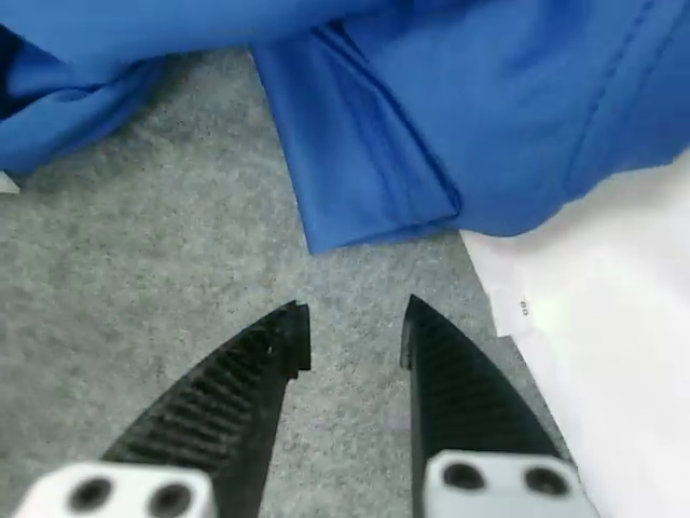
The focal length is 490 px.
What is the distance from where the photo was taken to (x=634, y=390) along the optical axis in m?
0.164

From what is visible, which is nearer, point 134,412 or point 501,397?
point 501,397

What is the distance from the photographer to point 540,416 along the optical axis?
0.180 metres

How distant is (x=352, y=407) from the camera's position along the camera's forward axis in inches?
7.30

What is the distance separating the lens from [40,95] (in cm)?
14.3

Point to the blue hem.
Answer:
[367, 183]

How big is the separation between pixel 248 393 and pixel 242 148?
91 millimetres

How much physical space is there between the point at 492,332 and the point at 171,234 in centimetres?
11.7

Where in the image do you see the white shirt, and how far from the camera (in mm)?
(604, 357), 163 mm

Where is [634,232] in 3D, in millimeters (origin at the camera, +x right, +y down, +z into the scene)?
(93, -6, 154)

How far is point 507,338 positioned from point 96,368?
15.1 centimetres

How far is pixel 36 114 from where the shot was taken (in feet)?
0.450

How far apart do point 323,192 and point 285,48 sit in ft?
0.138

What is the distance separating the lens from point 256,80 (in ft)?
0.507

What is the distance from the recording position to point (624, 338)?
0.530 feet

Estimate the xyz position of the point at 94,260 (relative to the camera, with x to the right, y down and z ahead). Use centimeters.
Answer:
(-8.6, 0.3, 17.2)

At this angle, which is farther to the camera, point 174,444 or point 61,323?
point 61,323

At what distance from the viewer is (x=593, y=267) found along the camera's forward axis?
15.8 centimetres

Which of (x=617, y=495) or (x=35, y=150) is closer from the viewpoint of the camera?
(x=35, y=150)
